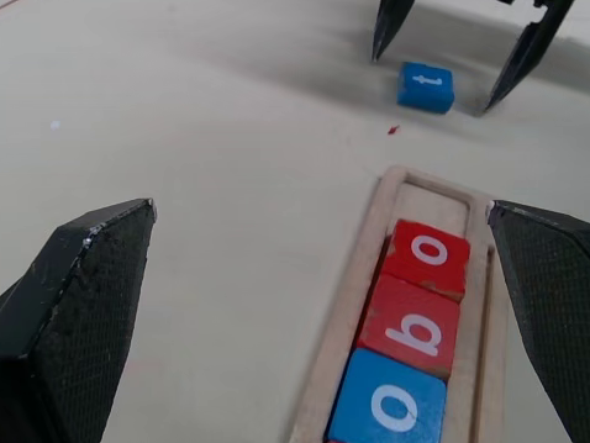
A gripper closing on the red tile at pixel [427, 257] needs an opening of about three centimetres.
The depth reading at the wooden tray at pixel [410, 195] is twenty-three centimetres.
